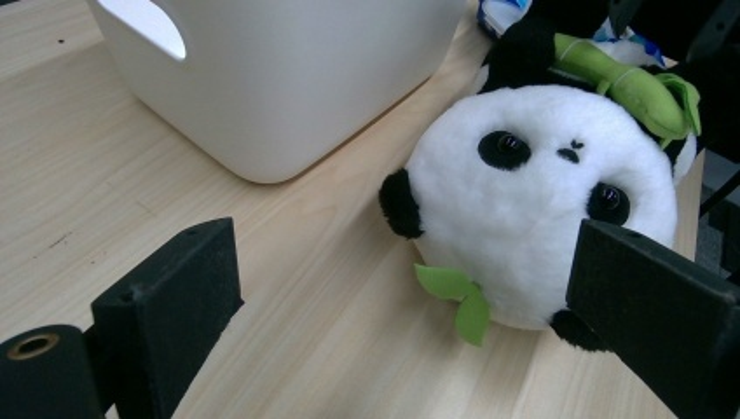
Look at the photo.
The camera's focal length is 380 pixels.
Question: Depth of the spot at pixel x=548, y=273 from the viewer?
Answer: 16.0 centimeters

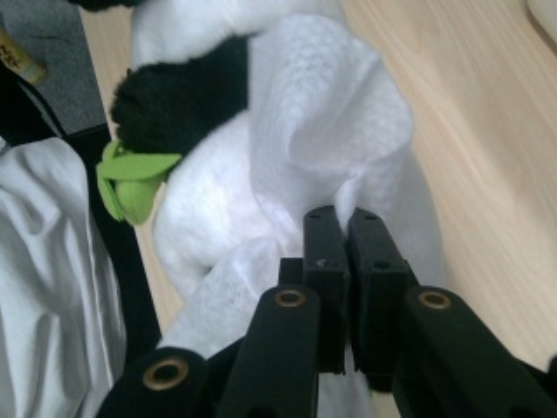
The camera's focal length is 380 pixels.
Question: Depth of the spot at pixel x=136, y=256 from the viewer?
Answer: 34.4 centimeters

